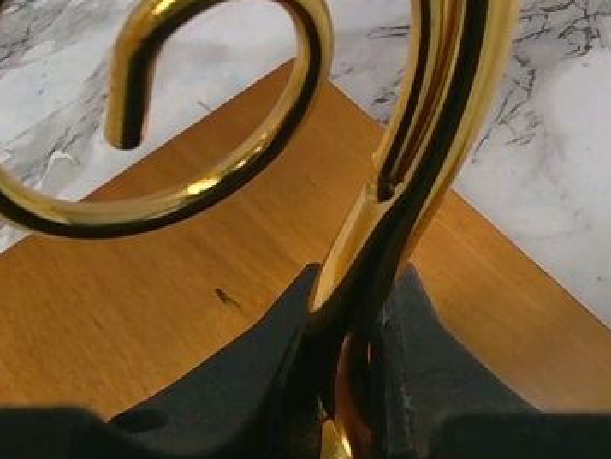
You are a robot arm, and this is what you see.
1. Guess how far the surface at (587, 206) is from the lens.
~20.5 cm.
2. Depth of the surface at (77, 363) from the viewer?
~18.8 cm.
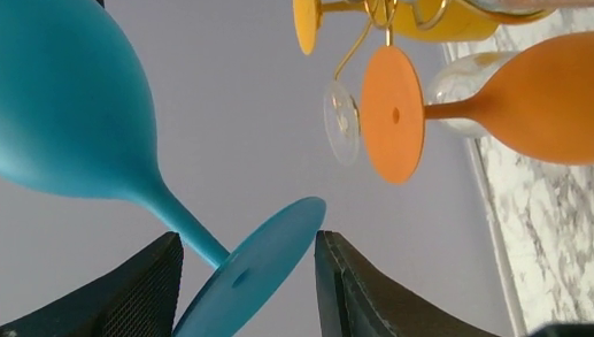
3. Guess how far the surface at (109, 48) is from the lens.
~18.0 cm.
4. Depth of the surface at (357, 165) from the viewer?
~81.0 cm.
